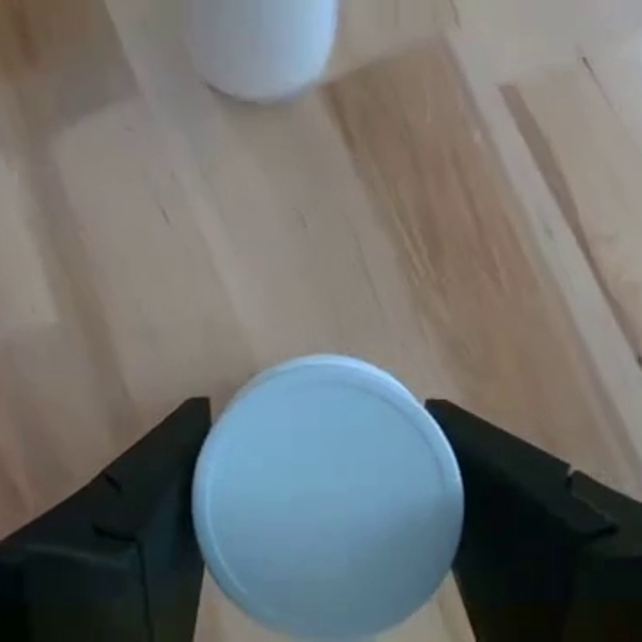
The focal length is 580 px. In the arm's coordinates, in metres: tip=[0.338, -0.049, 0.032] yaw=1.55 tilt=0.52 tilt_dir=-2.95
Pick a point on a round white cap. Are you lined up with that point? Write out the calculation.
Round white cap: pixel (329, 494)
Where the gripper would land: (329, 419)
Gap right in the image ~ 0.001 m
Gap up in the image ~ -0.009 m
Image right, in the arm's axes = (cos(yaw), sin(yaw)) = (cos(1.55), sin(1.55)) = (0.021, 1.000)
Image up, in the arm's axes = (-sin(yaw), cos(yaw)) = (-1.000, 0.021)
Move = gap right * image right + gap up * image up = 0.001 * (0.021, 1.000) + (-0.009) * (-1.000, 0.021) = (0.009, 0.001) m
Target = tip + move = (0.338, -0.049) + (0.009, 0.001) = (0.347, -0.048) m
Length of the move = sqrt(0.009**2 + 0.001**2) = 0.009 m
Lined up (within 0.02 m)? 0.009 < 0.02, so yes
